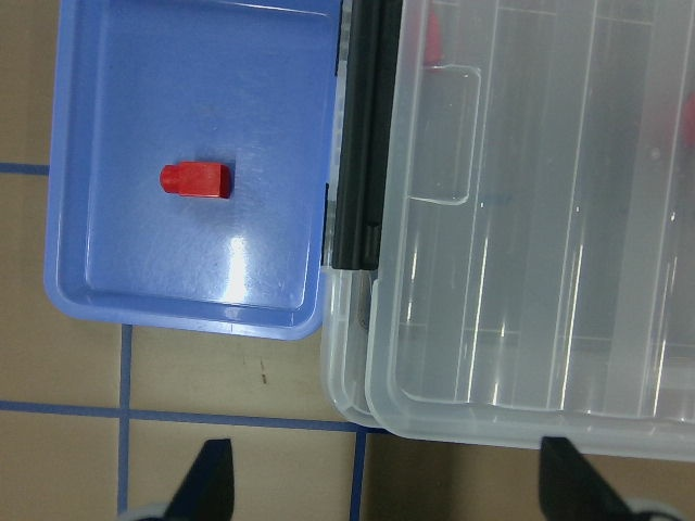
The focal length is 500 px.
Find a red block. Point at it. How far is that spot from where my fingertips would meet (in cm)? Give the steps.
Where the fingertips would meet: pixel (389, 442), depth ≈ 16.0 cm
Red block: pixel (198, 180), depth ≈ 45.9 cm
Ahead = object depth − fingertip depth = 45.9 − 16.0 = 29.9 cm
Right of the fingertips ≈ -15.2 cm
Down from the fingertips ≈ -13.1 cm
Total distance = √(ahead² + right² + down²) = √(29.9² + (-15.2)² + (-13.1)²) = 36.0 cm
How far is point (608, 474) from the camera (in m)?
0.521
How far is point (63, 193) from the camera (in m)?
0.465
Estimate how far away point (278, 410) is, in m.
0.511
